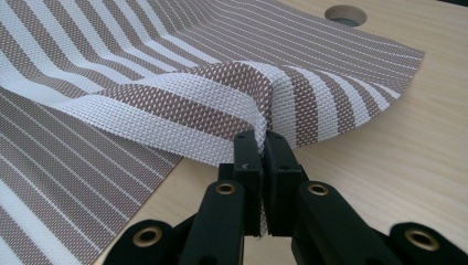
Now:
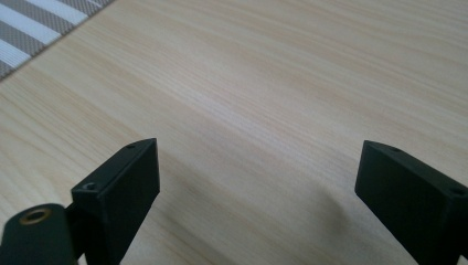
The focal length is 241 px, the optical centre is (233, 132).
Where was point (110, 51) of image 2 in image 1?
out of view
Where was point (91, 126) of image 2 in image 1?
out of view
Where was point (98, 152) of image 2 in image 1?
out of view
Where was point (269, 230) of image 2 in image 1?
out of view
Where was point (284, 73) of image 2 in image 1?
out of view
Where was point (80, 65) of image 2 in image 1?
out of view
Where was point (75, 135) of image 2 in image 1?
out of view
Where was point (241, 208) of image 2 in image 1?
out of view
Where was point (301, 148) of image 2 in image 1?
out of view
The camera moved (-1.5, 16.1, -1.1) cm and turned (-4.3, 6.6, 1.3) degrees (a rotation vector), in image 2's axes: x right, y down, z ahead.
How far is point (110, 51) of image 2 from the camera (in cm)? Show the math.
Same point in image 1: out of view, so can't triangulate
Depth ≈ 15.2 cm
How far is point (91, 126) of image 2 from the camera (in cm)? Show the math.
Same point in image 1: out of view, so can't triangulate
Depth ≈ 12.5 cm
